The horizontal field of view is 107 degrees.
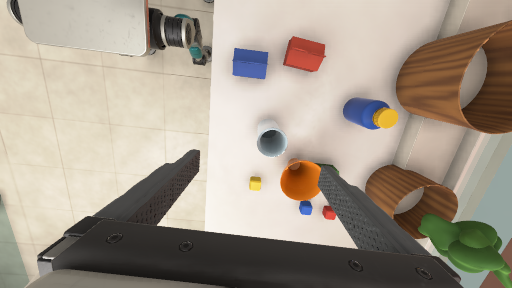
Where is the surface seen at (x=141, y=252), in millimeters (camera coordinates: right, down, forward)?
(-36, 34, 61)

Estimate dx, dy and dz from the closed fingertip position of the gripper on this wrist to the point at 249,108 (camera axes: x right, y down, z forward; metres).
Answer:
(-0.022, -0.124, 0.324)

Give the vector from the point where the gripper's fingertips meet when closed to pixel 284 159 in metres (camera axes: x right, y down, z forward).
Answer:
(0.082, 0.021, 0.372)

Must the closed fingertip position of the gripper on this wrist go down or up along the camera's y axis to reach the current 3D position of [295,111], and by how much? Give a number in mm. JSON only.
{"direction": "up", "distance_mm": 116}

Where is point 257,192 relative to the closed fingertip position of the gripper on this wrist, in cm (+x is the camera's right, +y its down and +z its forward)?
(0.1, 12.9, 40.6)

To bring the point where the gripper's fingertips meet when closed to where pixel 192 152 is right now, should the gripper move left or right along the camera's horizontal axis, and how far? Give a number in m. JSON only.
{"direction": "left", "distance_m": 0.067}

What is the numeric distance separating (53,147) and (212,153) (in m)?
1.675

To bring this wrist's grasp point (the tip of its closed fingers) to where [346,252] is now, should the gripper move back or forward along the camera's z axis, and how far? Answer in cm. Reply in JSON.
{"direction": "back", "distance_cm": 13.5}

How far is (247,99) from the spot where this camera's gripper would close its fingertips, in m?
0.350

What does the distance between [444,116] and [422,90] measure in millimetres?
71

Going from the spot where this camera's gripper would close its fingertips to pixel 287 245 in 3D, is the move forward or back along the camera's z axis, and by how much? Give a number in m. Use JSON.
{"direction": "back", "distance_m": 0.135}

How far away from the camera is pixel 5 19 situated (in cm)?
120.4

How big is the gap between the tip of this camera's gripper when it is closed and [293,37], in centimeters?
35.9

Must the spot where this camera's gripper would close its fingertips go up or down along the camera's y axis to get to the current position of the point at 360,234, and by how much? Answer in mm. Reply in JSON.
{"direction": "down", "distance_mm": 32}

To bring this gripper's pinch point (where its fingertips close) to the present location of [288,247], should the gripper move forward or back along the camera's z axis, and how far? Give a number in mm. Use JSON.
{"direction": "back", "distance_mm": 136}

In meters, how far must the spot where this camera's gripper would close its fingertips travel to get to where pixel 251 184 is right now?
0.371

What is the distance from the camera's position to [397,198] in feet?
1.560

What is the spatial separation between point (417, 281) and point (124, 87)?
1.664m

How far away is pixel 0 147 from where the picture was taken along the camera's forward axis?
145.8 centimetres

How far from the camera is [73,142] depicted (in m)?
1.457
